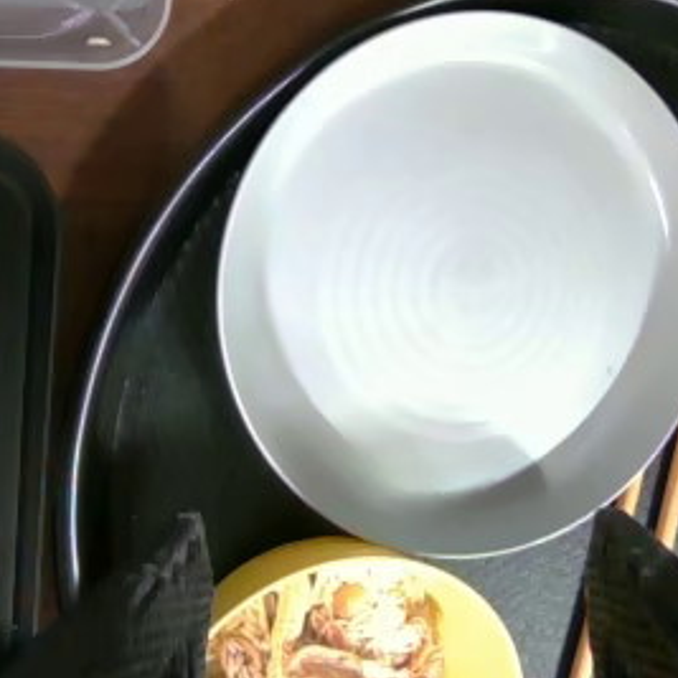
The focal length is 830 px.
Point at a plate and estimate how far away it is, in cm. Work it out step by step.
Location: (468, 270)
Edge pixels: (468, 13), (468, 554)
Apparent span = 554 - 13 = 541 px
Actual span ≈ 19.0 cm
Distance from the camera = focal length × actual span / apparent span = 830 × 19.0 / 541 = 29.1 cm
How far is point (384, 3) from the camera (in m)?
0.287
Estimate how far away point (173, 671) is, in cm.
8.1
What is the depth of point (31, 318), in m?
0.253
